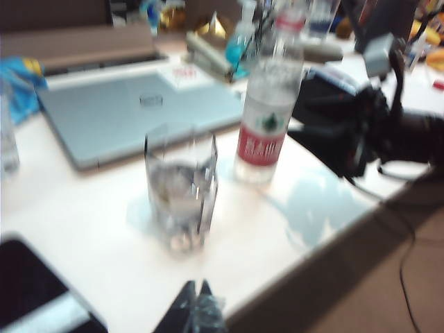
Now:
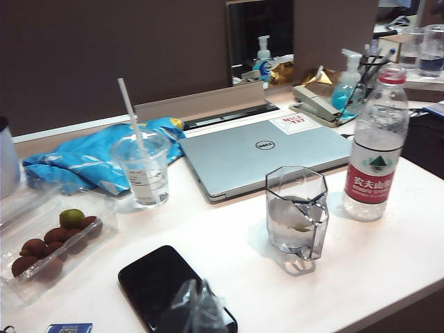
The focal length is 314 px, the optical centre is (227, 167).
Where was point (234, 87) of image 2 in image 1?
[115, 28]
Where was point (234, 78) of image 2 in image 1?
[115, 17]
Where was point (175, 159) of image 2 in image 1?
[30, 114]
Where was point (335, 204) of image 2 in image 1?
[226, 168]
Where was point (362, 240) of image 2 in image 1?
[254, 205]
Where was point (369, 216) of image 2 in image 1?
[259, 179]
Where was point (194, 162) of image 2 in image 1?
[57, 119]
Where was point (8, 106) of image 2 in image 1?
out of view
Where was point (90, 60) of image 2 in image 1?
out of view
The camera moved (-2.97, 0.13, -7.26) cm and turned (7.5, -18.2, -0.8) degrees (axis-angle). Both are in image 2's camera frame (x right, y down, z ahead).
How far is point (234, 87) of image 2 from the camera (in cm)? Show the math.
Match in image 1: (115, 28)
Lens distortion: small
Corrected for the turn = (115, 28) rotated by (-7.5, 18.2, 0.8) degrees = (223, 80)
Parallax in x = 223 - 234 = -11 px
Pixels from centre = 223 - 227 = -4 px
Depth = (focal length * move right - pixels from centre * move ahead) / parallax = (314 * (-2.97) - (-4) * (-7.26)) / (-11) = (-932.58 - 29.04) / (-11) = -961.62 / (-11) = 87.4 cm
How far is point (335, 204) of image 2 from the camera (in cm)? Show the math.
Match in image 1: (226, 168)
Lens distortion: small
Corrected for the turn = (226, 168) rotated by (-7.5, 18.2, 0.8) degrees = (329, 212)
Parallax in y = 212 - 204 = 8 px, too small to triangulate
Depth: about 52.2 cm
